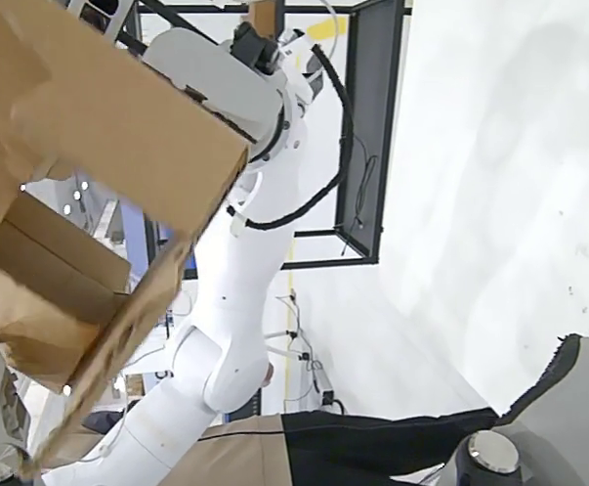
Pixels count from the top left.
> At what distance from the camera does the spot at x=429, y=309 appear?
64.7 cm.
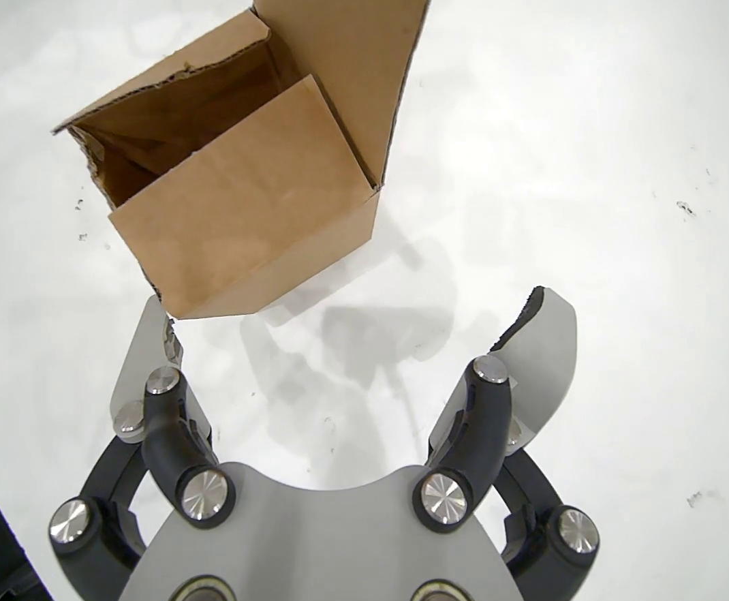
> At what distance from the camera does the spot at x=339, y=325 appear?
18.1 cm.
